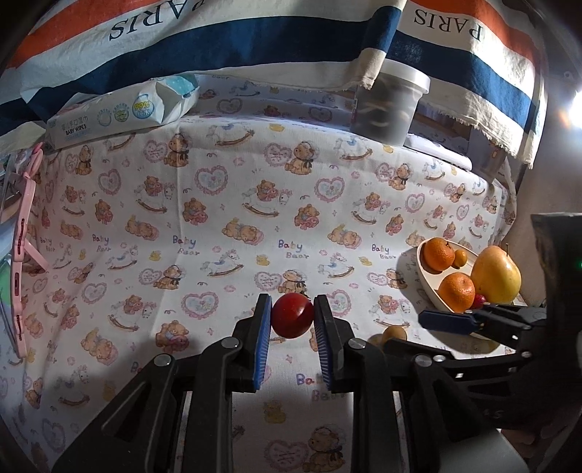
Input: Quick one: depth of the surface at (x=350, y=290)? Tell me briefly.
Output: The range from the camera to the surface at (x=350, y=290) is 232 mm.
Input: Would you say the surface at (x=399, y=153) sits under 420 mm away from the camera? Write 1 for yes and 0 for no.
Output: 1
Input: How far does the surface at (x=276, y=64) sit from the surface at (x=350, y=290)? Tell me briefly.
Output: The distance of the surface at (x=350, y=290) from the surface at (x=276, y=64) is about 277 mm.
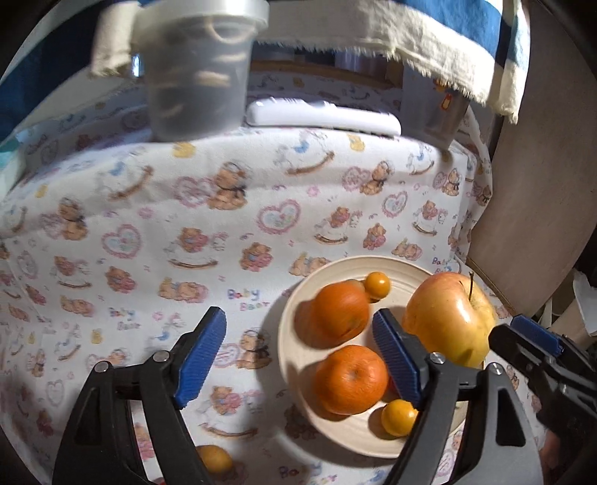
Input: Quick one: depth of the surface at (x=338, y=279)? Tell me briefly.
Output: The range from the camera to the surface at (x=338, y=279) is 225 mm.
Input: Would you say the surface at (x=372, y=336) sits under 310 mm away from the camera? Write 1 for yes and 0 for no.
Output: 1
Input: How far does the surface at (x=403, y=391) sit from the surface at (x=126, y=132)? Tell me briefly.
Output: The distance of the surface at (x=126, y=132) from the surface at (x=403, y=391) is about 287 mm.
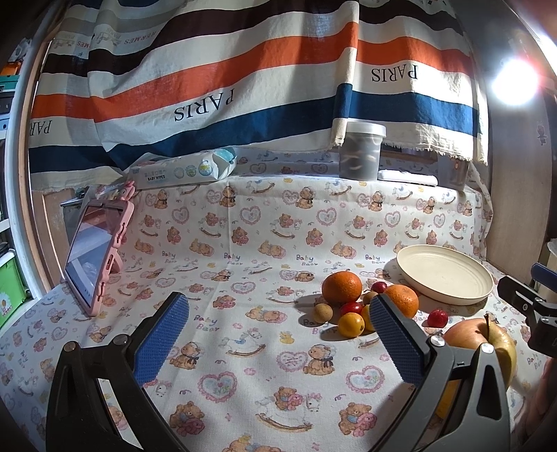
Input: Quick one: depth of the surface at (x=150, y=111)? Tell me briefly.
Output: The range from the camera to the surface at (x=150, y=111) is 308 mm.
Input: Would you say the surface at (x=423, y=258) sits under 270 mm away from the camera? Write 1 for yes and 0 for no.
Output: 0
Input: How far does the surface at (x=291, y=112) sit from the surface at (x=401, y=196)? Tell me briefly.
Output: The distance of the surface at (x=401, y=196) from the surface at (x=291, y=112) is about 261 mm.
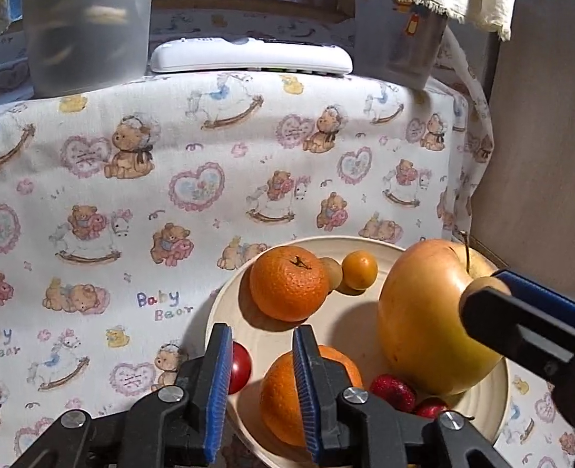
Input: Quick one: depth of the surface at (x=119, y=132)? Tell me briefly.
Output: The range from the camera to the surface at (x=119, y=132) is 152 mm.
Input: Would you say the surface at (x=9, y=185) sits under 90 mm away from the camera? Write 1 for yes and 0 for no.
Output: 0
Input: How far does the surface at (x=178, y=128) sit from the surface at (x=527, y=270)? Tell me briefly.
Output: The distance of the surface at (x=527, y=270) from the surface at (x=178, y=128) is about 378 mm.
